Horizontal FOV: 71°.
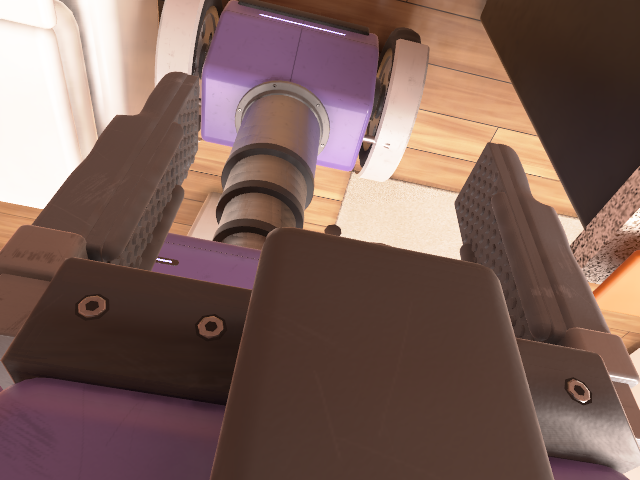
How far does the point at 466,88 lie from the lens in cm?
123.3

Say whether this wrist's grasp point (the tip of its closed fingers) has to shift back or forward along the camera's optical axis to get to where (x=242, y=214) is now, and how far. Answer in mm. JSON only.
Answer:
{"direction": "forward", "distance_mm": 500}

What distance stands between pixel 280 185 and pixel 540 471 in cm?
67.2

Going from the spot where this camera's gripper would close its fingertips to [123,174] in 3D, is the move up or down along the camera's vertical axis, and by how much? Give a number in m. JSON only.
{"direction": "down", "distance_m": 0.018}

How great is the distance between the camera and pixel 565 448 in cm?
6.7

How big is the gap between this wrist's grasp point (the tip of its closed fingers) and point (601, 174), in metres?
0.528

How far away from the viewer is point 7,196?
3.292 feet

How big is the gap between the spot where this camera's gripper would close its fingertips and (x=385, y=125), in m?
0.819

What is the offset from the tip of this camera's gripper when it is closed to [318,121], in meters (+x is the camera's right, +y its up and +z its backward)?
(-0.009, 0.204, -0.744)

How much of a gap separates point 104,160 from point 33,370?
0.058m

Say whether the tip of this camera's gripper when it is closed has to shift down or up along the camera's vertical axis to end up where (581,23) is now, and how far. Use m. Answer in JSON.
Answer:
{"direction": "up", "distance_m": 0.285}

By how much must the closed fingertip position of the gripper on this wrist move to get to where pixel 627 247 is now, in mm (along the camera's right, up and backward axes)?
(335, -41, -344)

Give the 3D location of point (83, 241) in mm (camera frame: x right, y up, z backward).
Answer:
(-46, 0, -87)

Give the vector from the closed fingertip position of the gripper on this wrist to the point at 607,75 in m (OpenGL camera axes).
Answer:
(0.364, 0.179, -0.426)

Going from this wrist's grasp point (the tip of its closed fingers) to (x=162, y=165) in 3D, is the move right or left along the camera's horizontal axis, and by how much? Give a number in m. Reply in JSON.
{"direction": "left", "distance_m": 0.045}

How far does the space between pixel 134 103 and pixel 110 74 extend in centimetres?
12.3

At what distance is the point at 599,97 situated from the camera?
1.929 feet

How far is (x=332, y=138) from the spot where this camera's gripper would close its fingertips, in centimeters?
81.3

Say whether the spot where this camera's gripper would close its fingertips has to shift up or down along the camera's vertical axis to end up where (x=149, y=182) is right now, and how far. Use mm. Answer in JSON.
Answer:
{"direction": "down", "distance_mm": 19}

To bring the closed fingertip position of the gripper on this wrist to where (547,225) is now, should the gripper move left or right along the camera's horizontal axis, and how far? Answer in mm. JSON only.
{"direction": "right", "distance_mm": 55}
